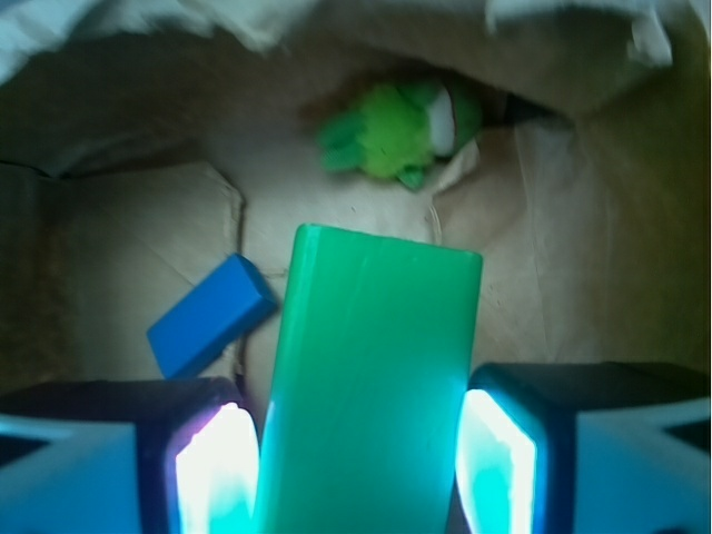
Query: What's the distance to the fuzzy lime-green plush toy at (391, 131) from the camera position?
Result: 0.181 meters
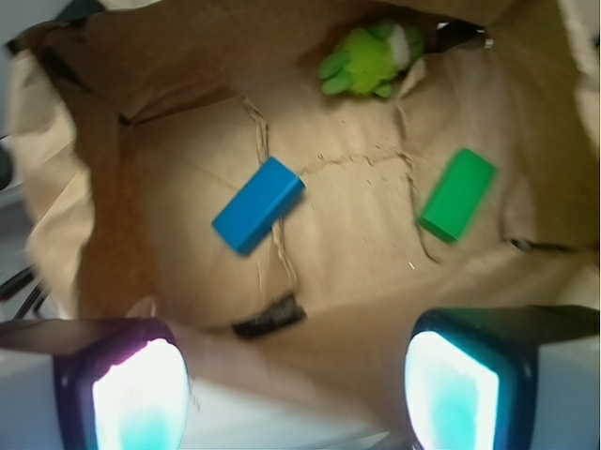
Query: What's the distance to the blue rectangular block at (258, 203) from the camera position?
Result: 0.229 meters
